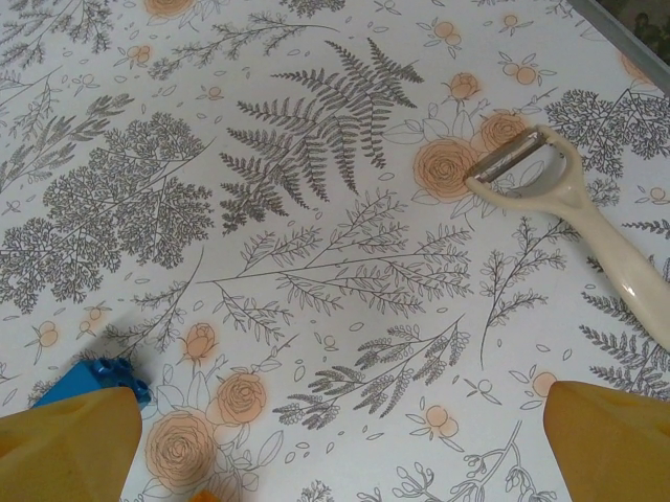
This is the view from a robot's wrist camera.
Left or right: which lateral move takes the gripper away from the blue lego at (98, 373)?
Right.
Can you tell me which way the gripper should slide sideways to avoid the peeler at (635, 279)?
Left.
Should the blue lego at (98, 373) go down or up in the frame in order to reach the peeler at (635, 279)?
Up.
